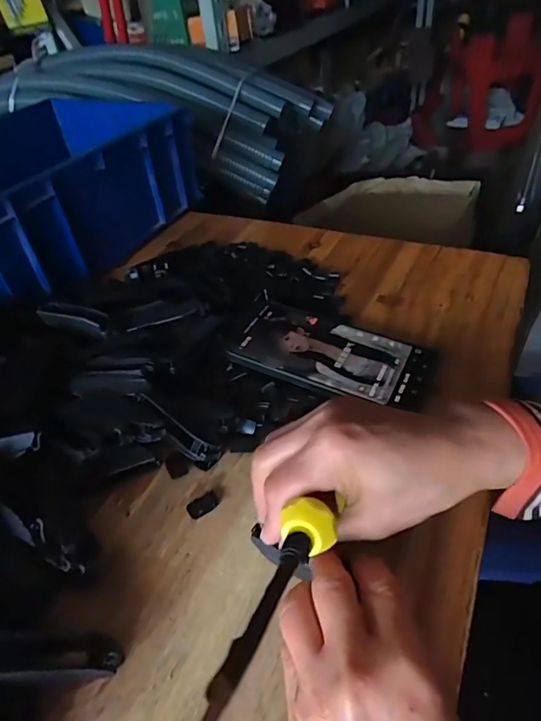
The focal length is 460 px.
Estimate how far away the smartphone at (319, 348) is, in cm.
38.4
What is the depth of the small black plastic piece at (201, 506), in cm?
30.7
